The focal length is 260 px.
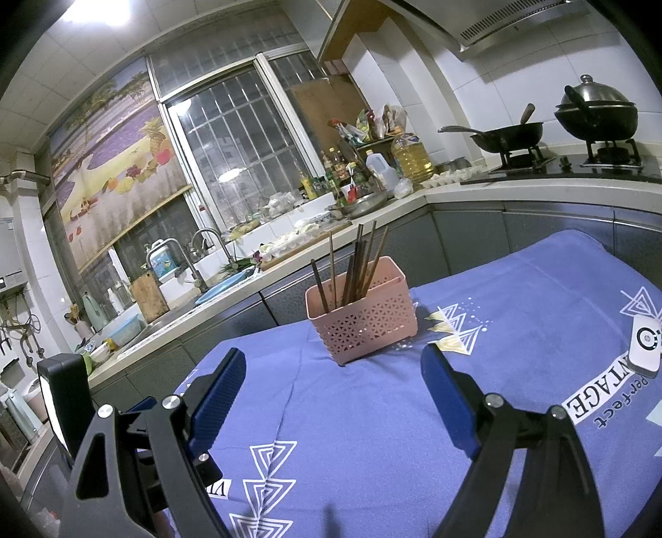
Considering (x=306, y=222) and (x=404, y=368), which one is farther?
(x=306, y=222)

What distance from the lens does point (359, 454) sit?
25.5 centimetres

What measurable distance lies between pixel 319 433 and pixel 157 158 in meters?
1.628

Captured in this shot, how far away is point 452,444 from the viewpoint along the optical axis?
8.38 inches

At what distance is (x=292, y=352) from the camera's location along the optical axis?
1.724 feet

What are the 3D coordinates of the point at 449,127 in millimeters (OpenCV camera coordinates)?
(335, -446, 575)

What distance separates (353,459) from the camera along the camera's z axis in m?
0.251

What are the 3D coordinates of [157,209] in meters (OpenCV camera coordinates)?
(-1.048, -0.442, 1.222)

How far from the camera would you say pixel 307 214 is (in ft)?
4.475

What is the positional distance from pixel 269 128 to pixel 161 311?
52.58 inches

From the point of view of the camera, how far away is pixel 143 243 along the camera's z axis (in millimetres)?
1234

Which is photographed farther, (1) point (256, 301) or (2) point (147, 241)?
(2) point (147, 241)

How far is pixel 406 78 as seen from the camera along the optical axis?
1.048 m

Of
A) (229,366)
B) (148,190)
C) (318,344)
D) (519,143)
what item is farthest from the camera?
(148,190)

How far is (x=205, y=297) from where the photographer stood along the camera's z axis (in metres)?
1.010

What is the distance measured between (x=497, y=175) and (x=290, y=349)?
84.2 cm

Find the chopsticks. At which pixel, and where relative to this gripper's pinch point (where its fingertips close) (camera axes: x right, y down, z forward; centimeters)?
(360, 265), offset (3.6, -6.0, 20.6)

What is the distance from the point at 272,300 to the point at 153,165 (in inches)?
46.32
